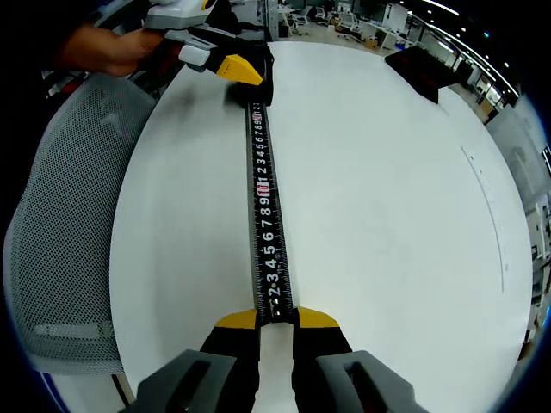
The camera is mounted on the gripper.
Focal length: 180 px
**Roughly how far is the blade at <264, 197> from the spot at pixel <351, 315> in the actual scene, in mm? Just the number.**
114

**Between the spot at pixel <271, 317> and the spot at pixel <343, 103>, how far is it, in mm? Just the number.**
256

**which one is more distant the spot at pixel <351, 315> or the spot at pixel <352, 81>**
spot at pixel <352, 81>

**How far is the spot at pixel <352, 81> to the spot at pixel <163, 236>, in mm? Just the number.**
352

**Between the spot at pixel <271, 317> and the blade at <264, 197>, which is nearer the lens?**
spot at pixel <271, 317>

